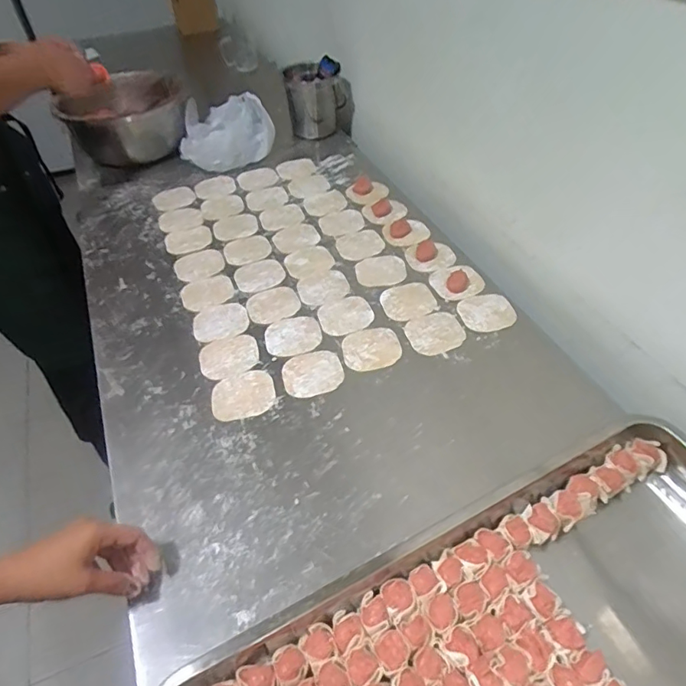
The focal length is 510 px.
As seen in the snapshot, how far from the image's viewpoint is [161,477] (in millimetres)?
604

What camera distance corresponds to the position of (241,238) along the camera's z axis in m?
0.929

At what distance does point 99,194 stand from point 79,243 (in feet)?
0.492

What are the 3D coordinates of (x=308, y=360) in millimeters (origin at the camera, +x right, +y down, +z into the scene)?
(-48, 24, 716)

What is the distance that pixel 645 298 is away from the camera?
2.053 ft

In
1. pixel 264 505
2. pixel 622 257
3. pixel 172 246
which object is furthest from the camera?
pixel 172 246

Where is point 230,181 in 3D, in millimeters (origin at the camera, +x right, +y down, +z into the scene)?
(-231, -329, 1043)

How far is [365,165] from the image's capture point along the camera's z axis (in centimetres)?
103.6

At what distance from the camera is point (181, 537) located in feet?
1.809

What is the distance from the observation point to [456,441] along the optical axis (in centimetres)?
62.5

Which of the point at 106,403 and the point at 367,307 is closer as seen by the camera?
the point at 106,403

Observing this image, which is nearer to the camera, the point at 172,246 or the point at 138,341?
the point at 138,341

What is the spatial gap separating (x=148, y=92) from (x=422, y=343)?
2.685 feet

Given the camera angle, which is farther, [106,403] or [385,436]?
[106,403]

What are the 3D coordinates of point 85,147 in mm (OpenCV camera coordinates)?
(-652, -495, 1292)

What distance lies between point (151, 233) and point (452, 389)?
2.062 feet

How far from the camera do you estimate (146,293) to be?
2.727 feet

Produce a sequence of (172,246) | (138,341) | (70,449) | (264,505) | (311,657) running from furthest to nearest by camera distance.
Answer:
(70,449) > (172,246) > (138,341) > (264,505) > (311,657)

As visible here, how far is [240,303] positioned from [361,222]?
28.1 cm

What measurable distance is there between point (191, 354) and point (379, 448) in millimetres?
310

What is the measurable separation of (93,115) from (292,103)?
41.1 cm

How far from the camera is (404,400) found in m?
0.660

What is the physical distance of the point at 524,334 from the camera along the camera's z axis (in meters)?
0.728
